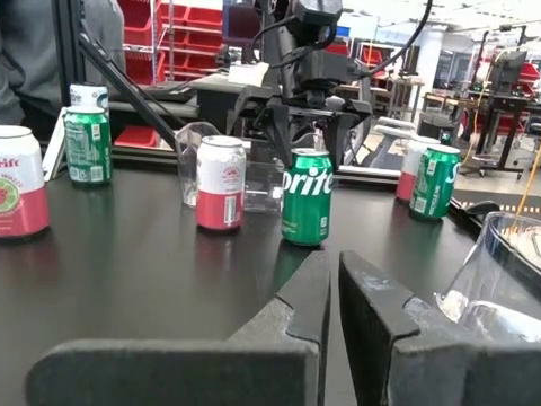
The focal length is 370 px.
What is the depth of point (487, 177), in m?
4.540
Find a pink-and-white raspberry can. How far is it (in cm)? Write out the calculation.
Position in the image: (2, 146)
Edge pixels: (0, 125), (15, 237)
Size in the image = √((15 − 0)² + (237 − 125)²) = 113 px
True size ≈ 12.9 cm
Distance = focal length × true size ÷ size in the image = 370 × 12.9 ÷ 113 = 42.2 cm
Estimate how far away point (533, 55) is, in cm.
448.4
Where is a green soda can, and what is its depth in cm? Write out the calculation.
Position in the image: (438, 169)
Edge pixels: (417, 177), (453, 186)
Size in the image = √((453 − 417)² + (186 − 177)²) = 37 px
True size ≈ 6.3 cm
Distance = focal length × true size ÷ size in the image = 370 × 6.3 ÷ 37 = 63.0 cm
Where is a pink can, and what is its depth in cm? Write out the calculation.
Position in the image: (418, 144)
Edge pixels: (396, 194), (426, 138)
Size in the image = √((426 − 396)² + (194 − 138)²) = 64 px
True size ≈ 12.5 cm
Distance = focal length × true size ÷ size in the image = 370 × 12.5 ÷ 64 = 72.3 cm
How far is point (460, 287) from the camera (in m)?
0.434
